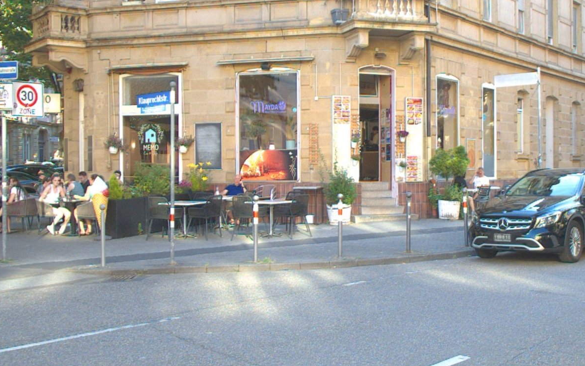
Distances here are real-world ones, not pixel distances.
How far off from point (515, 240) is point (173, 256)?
5972 millimetres

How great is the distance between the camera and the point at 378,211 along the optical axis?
20243mm

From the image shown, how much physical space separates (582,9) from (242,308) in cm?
2677

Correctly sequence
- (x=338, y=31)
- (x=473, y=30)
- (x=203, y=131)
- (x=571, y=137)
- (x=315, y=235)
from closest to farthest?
(x=315, y=235)
(x=338, y=31)
(x=203, y=131)
(x=473, y=30)
(x=571, y=137)

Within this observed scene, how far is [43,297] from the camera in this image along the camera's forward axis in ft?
35.7

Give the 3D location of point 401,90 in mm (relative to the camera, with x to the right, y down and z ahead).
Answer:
(2850, -2306, 20748)

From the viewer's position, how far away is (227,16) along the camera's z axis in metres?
21.2

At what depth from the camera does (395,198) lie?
67.8 feet

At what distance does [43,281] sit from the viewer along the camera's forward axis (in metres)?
12.6

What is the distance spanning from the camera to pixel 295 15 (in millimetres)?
20546

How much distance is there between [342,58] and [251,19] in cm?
268

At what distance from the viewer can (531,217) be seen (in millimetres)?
12787

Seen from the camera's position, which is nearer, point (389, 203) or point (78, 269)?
point (78, 269)

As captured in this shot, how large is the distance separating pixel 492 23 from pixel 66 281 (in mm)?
17004

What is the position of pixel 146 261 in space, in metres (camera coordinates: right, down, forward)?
(-2.50, 1.28, 13.96)

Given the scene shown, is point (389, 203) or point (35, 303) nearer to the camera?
point (35, 303)

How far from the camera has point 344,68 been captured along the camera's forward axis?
798 inches

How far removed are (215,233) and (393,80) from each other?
629cm

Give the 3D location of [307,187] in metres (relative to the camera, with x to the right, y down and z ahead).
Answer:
(0.36, 0.10, 19.66)

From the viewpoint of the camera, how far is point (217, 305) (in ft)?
31.3

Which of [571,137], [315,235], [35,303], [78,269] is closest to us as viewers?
[35,303]

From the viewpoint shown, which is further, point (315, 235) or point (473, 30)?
point (473, 30)

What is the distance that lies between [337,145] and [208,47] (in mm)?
4385
